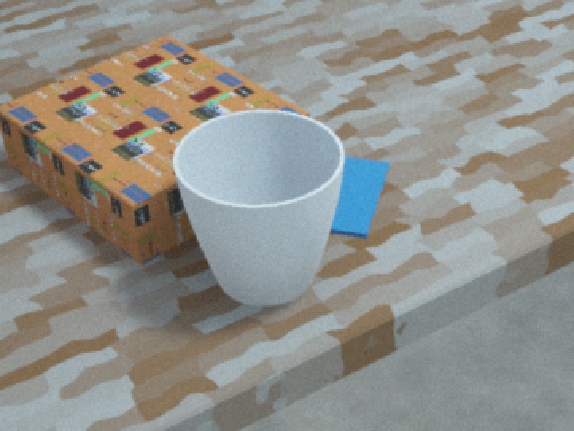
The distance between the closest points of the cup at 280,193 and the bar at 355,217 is 0.018 m.
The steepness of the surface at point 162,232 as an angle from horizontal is 90°.
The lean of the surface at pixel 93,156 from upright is 90°.
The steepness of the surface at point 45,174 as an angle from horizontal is 90°.
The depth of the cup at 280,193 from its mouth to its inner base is 0.076 m.
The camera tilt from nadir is 52°.
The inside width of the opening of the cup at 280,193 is 0.082 m.
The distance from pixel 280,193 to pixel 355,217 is 0.053 m.
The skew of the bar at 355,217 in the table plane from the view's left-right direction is 75°.
